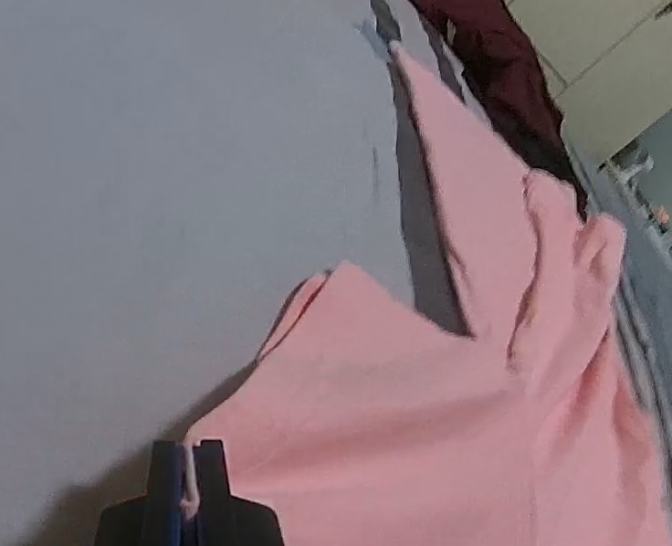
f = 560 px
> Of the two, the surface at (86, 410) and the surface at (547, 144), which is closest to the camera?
surface at (86, 410)
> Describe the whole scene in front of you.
My dark gripper fingers are pinching the edge of a pink garment that is spread and partly bunched on a grey surface. A dark red piece of clothing lies beyond it near the top. Pale panels and some blurry items are in the background on the right.
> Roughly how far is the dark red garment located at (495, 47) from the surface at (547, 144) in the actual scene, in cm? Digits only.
14.5
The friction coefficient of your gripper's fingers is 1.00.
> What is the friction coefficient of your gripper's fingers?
The friction coefficient of my gripper's fingers is 1.00.
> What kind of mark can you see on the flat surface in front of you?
There is a thin, faint dark streak on it.
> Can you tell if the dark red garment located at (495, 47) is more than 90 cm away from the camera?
no
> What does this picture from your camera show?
It shows a gripper holding the edge of a pink garment on a grey surface, with a dark red garment behind it.
